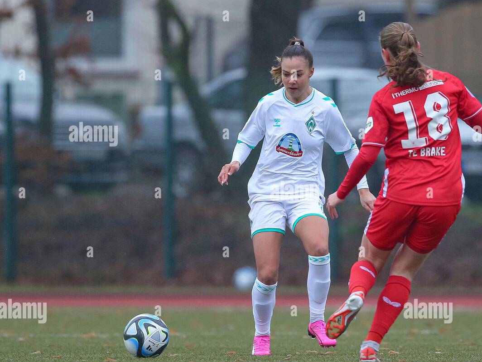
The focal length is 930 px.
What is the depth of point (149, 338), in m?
6.027
